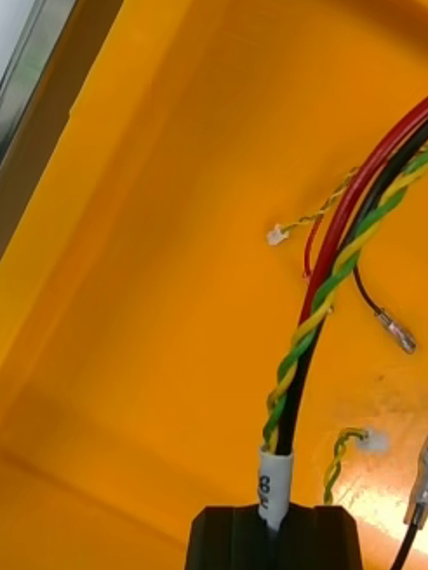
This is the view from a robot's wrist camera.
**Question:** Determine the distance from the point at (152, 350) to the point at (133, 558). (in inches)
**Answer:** 4.1 in

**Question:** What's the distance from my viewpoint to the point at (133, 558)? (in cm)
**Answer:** 34.0 cm

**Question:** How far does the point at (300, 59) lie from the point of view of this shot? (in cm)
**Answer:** 24.3 cm

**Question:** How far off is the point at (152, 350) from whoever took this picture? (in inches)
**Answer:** 12.1 in

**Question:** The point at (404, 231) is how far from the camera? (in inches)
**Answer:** 10.4 in

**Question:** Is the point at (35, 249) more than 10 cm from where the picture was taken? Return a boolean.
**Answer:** True

